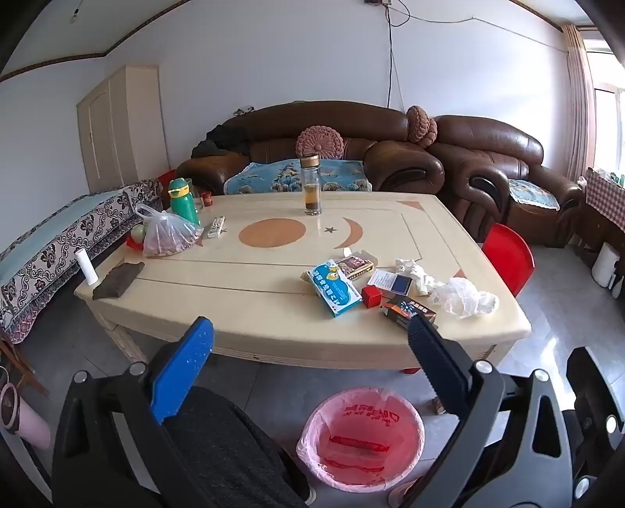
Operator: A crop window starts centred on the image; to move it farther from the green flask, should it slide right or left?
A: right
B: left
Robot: A
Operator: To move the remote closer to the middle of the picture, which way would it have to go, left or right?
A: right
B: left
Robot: A
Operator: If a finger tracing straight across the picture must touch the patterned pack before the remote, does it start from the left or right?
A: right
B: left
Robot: A
